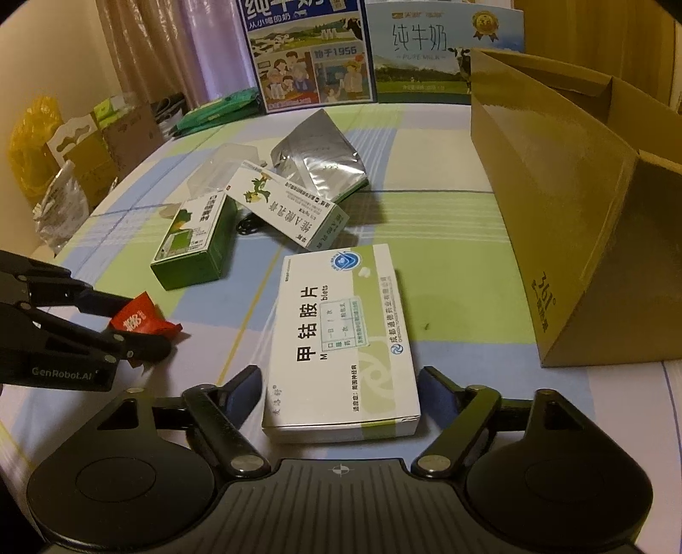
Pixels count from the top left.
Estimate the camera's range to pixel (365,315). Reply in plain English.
In this image, the depth of pixel (365,315) is roughly 15.3 cm.
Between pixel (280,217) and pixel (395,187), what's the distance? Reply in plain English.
Pixel (395,187) lies at a distance from pixel (280,217) of about 12.7 cm.
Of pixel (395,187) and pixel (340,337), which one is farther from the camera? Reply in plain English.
When pixel (340,337) and pixel (395,187) are compared by camera distance, the farther is pixel (395,187).
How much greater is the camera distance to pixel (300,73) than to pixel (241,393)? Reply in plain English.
Seen from the camera, pixel (300,73) lies further off than pixel (241,393) by about 37.7 cm.
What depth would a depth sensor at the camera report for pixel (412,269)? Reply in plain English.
The estimated depth of pixel (412,269) from the camera is 22.6 cm.
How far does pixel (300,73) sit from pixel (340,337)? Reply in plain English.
Pixel (340,337) and pixel (300,73) sit about 55.5 cm from each other.
